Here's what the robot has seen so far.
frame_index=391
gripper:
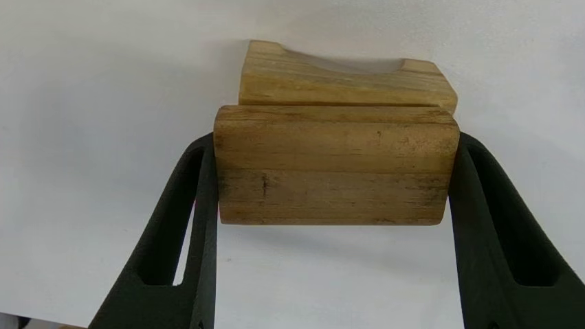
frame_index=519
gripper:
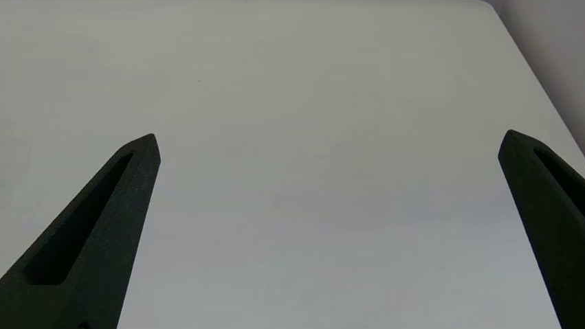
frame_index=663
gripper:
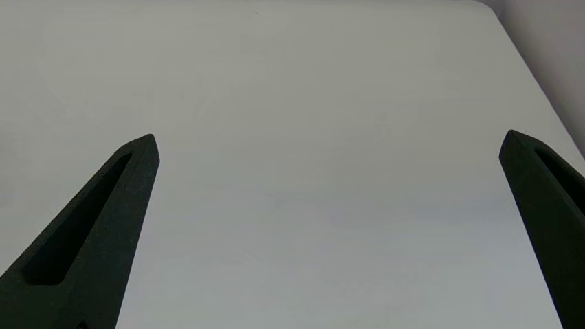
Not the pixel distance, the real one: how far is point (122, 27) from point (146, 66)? 10.9 centimeters.
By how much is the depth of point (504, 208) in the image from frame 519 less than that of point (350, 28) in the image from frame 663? 21.9 centimeters.
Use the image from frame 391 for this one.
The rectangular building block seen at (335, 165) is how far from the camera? 12.9 centimeters.
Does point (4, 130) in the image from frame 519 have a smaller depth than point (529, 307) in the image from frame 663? Nope.
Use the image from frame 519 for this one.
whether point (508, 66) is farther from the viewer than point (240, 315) Yep.
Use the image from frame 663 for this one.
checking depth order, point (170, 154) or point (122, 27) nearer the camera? Point (170, 154).
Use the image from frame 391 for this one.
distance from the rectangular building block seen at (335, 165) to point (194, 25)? 6.9 centimeters.
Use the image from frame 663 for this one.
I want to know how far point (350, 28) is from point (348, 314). 40.4 centimeters.
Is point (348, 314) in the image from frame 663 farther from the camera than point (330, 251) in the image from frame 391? Yep.
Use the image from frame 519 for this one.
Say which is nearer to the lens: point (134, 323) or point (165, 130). Point (134, 323).
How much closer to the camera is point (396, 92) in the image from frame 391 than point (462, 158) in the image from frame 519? 27.5 centimeters.
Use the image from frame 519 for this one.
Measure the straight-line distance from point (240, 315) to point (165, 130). 21.1 centimeters.
